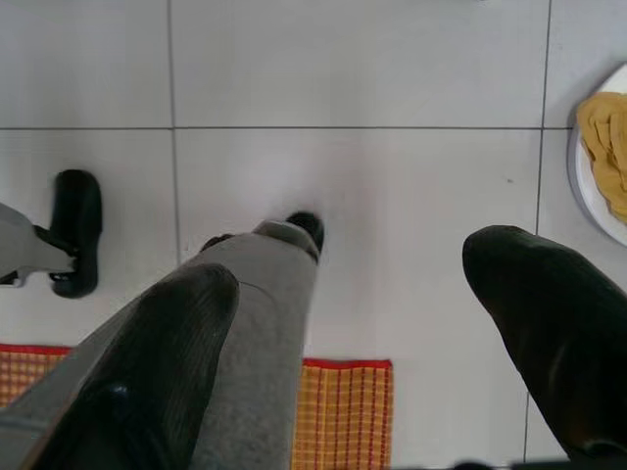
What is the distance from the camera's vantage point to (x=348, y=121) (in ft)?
1.937

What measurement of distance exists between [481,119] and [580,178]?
0.166 m

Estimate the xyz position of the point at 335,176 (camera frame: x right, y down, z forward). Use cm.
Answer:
(3.7, -7.8, 61.3)

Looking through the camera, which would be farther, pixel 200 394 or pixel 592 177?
pixel 592 177

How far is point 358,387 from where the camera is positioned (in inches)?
25.88

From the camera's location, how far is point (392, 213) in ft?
2.033

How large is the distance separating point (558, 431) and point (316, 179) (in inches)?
21.97

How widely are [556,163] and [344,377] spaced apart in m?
0.479

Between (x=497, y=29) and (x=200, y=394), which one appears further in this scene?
(x=497, y=29)

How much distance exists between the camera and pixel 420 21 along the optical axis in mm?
582

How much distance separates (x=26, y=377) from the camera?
64.7cm

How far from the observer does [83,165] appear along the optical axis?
1.981 feet

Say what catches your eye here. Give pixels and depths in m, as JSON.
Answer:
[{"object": "red-orange mat", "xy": [343, 401], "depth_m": 0.659}]

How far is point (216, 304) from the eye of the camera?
8.8cm

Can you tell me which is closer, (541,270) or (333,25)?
(541,270)

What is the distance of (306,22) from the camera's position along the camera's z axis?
56.5 centimetres

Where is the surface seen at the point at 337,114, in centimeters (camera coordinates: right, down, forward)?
(3.8, -16.8, 58.8)

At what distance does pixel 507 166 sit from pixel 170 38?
540mm
